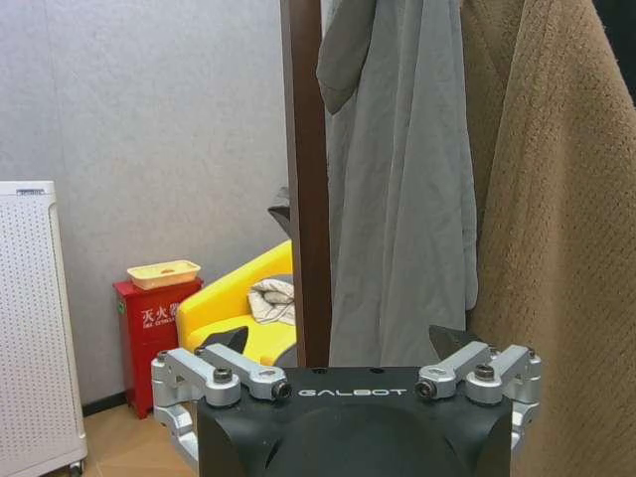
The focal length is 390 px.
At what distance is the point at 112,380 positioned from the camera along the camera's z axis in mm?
1794

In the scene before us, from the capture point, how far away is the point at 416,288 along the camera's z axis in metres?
0.241

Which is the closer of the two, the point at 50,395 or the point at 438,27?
the point at 438,27

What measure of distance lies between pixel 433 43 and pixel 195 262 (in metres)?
1.907

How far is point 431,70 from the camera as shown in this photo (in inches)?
9.41

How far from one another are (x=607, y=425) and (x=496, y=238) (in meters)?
0.148

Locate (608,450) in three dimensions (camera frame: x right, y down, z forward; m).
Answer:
(0.198, 0.142, 0.268)

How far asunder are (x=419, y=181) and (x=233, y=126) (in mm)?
1983

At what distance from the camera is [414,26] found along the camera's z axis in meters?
0.256

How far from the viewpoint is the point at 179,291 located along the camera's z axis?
172.5cm

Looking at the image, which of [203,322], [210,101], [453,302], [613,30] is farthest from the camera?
[210,101]

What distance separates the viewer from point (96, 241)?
5.578ft

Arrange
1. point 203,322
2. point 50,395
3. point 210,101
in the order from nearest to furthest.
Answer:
point 50,395 < point 203,322 < point 210,101

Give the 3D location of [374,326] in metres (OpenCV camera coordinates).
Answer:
(0.047, 0.071, 0.340)

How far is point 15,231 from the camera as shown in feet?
3.927

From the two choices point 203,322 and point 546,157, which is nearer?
point 546,157

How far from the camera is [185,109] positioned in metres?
1.892

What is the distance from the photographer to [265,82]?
2.153 m

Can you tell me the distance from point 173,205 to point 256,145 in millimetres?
571

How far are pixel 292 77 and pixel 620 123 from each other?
0.940 feet

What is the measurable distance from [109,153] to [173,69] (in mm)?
505

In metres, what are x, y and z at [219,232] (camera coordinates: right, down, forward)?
(-0.532, -0.065, 2.067)

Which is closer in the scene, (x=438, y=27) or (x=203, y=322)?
(x=438, y=27)
